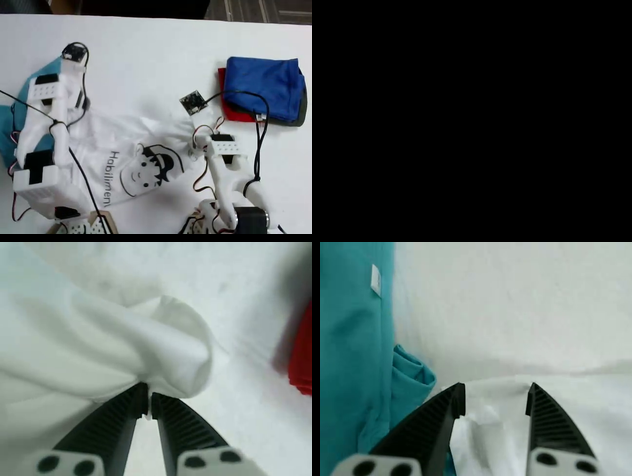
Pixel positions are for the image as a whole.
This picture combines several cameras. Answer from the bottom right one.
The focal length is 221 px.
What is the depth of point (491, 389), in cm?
15.1
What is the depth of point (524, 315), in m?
0.140
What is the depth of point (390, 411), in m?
0.149
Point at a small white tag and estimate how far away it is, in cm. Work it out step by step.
Position in the image: (376, 280)
Opposite edges: (375, 292), (376, 267)
Size in the image = √((376 - 375)² + (292 - 267)²) = 25 px
Actual size ≈ 1.6 cm
Distance from the camera = focal length · actual size / size in the image = 221 · 1.6 / 25 = 14.1 cm
